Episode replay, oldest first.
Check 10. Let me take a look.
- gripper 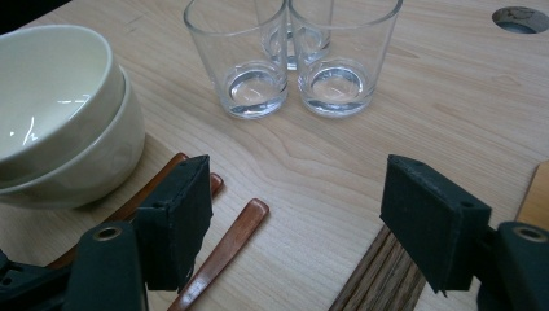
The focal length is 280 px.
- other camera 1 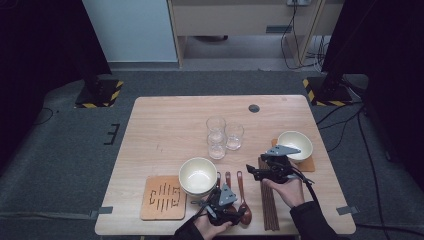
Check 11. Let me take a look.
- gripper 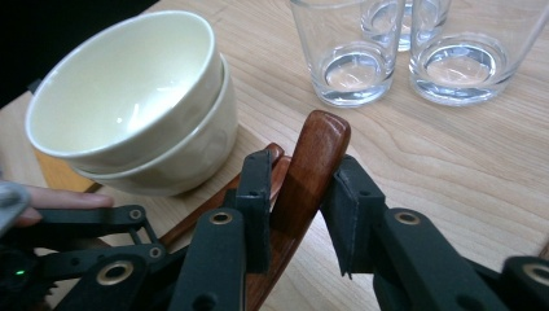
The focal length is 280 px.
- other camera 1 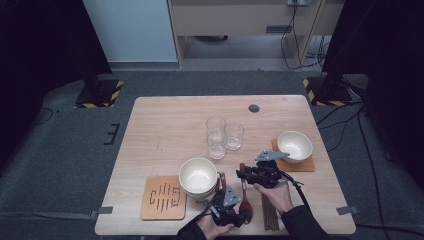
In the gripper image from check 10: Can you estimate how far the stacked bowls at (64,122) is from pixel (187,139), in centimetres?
10.4cm.
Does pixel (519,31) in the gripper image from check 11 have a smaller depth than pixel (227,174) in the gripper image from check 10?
Yep.
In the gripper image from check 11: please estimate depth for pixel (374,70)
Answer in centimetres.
19.2cm.
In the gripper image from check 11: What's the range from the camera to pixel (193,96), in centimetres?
14.5cm.
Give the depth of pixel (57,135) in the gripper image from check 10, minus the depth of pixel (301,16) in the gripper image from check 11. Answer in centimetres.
-2.8cm.
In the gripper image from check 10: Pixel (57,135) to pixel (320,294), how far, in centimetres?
16.6cm.
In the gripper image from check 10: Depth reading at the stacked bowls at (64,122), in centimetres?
14.3cm.
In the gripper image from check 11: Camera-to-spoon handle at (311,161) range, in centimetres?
8.6cm.
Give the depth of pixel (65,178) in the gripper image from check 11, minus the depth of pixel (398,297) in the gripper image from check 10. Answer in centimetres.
10.0cm.
